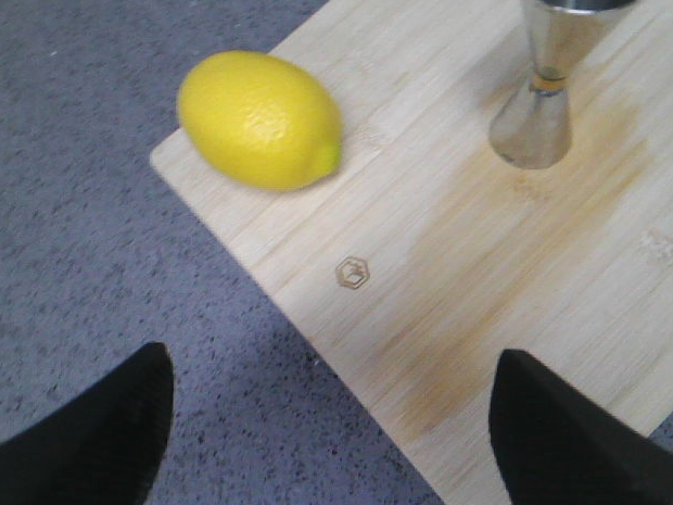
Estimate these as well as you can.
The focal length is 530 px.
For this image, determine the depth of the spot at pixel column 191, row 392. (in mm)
Approximately 284 mm.
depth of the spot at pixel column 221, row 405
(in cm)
Approximately 27.9 cm.
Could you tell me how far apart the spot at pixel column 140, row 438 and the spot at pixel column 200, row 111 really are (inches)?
Approximately 7.2 in.
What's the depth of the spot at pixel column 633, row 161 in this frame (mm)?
Approximately 266 mm.
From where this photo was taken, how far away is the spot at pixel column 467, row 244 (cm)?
Approximately 26.6 cm.
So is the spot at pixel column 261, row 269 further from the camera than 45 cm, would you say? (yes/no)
No.
